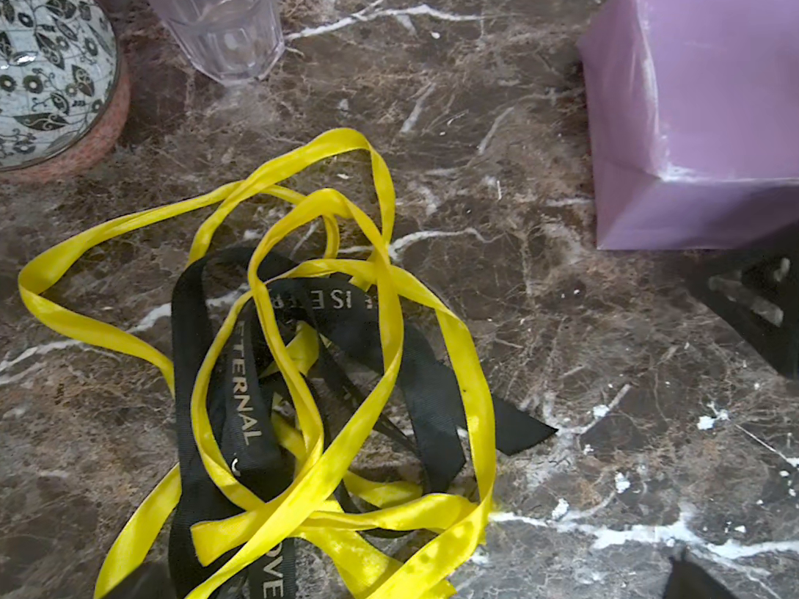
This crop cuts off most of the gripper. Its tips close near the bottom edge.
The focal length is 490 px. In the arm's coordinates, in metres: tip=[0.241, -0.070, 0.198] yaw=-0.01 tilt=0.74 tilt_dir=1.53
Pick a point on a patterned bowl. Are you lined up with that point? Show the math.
Patterned bowl: pixel (12, 72)
Where the gripper would land if lowered vertically: (407, 509)
Error right in the image ≈ -0.248 m
Error up in the image ≈ 0.242 m
Image right, in the arm's axes = (cos(yaw), sin(yaw)) = (cos(-0.01), sin(-0.01)) = (1.000, -0.010)
Image up, in the arm's axes = (-sin(yaw), cos(yaw)) = (0.010, 1.000)
Move = error right × image right + error up × image up = -0.248 × (1.000, -0.010) + 0.242 × (0.010, 1.000) = (-0.246, 0.244) m
New position = tip + move = (0.241, -0.070) + (-0.246, 0.244) = (-0.005, 0.174) m
Length of the move = √((-0.246)² + 0.244²) = 0.346 m
Lined up (within 0.02 m)? 0.346 ≥ 0.02, so no
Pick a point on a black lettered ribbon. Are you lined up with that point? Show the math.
Black lettered ribbon: pixel (243, 407)
Where the gripper would land if lowered vertically: (407, 509)
Error right in the image ≈ -0.087 m
Error up in the image ≈ 0.047 m
Image right, in the arm's axes = (cos(yaw), sin(yaw)) = (cos(-0.01), sin(-0.01)) = (1.000, -0.010)
Image up, in the arm's axes = (-sin(yaw), cos(yaw)) = (0.010, 1.000)
Move = error right × image right + error up × image up = -0.087 × (1.000, -0.010) + 0.047 × (0.010, 1.000) = (-0.087, 0.048) m
New position = tip + move = (0.241, -0.070) + (-0.087, 0.048) = (0.154, -0.022) m
Length of the move = √((-0.087)² + 0.048²) = 0.099 m
Lined up (within 0.02 m)? 0.099 ≥ 0.02, so no
